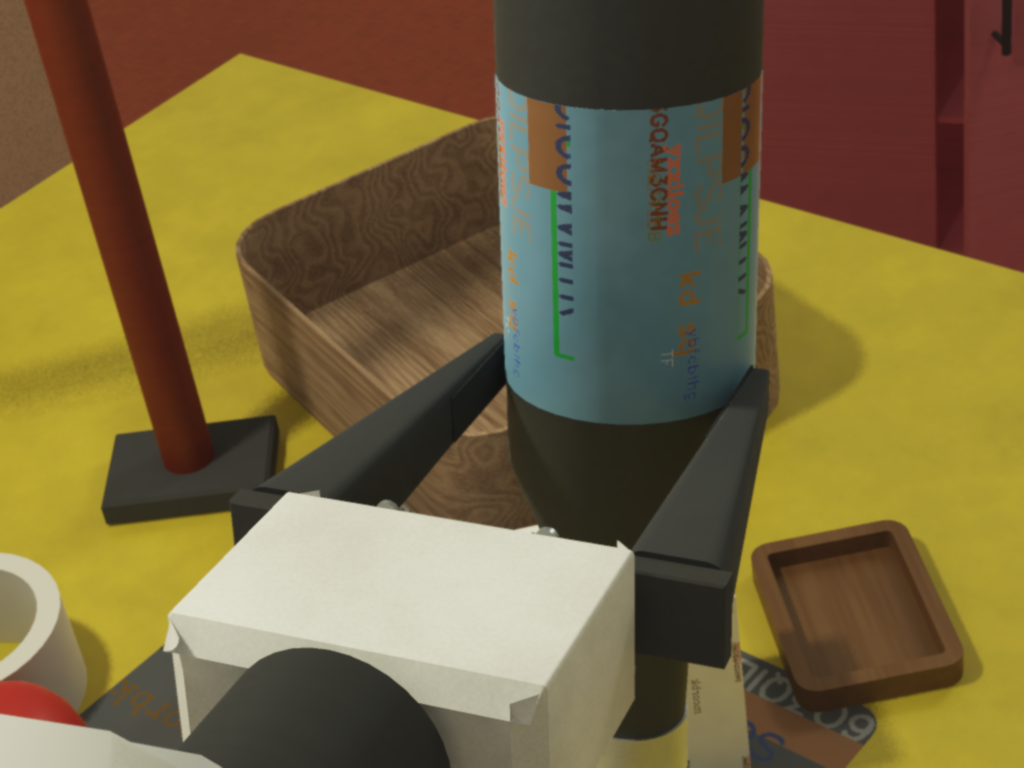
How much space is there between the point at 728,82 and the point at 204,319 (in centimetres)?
76.3

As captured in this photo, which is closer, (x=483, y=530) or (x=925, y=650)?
(x=483, y=530)

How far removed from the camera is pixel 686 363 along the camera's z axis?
46.1cm

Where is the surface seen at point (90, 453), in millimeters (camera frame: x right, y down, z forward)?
(-223, 37, 1080)

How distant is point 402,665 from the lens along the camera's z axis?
0.352m

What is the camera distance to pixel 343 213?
1135 mm

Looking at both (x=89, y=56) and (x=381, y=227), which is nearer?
(x=89, y=56)

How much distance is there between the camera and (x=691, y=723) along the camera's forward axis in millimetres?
818

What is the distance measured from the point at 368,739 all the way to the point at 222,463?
0.712 m

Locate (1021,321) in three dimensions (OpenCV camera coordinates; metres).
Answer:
(0.266, -0.033, 1.066)

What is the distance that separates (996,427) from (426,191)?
1.160 ft

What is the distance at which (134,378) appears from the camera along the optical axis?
113.0 centimetres

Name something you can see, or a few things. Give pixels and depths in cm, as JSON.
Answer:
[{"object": "tray", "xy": [856, 616], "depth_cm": 90.5}]

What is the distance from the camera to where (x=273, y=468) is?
1.038 m

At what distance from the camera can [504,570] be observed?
1.239ft

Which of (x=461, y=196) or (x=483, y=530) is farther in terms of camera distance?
(x=461, y=196)

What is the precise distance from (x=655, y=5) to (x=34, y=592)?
582 millimetres

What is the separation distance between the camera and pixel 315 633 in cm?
36.0
